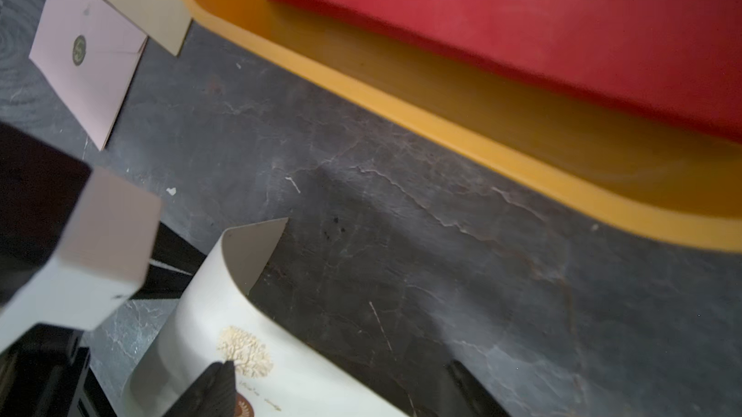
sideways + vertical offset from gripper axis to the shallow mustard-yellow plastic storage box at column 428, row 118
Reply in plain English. The sideways and vertical offset from the gripper's axis to the shallow mustard-yellow plastic storage box at column 428, row 118 is 25 mm right and 69 mm up.
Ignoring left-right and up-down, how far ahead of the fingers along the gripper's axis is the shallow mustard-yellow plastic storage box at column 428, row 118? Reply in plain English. The shallow mustard-yellow plastic storage box at column 428, row 118 lies ahead of the gripper tips, along the gripper axis, by 24 mm.
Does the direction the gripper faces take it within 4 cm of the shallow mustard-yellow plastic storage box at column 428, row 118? No.
